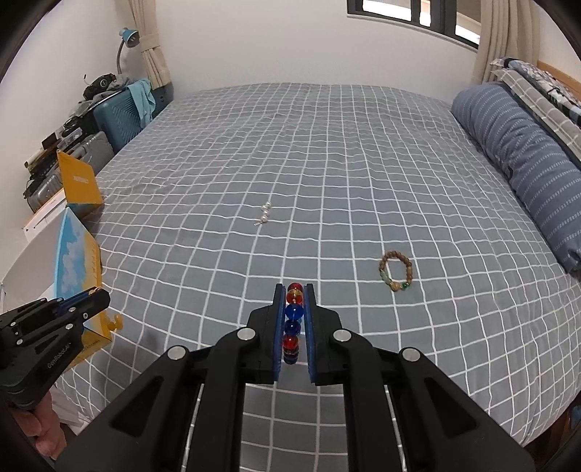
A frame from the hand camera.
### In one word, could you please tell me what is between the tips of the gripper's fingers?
Beads

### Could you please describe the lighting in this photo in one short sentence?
The room is brightly and fairly evenly lit.

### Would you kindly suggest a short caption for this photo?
Gripper with beads over a checked bed

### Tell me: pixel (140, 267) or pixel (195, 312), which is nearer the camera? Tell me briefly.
Should be pixel (195, 312).

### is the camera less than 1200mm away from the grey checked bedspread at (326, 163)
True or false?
true

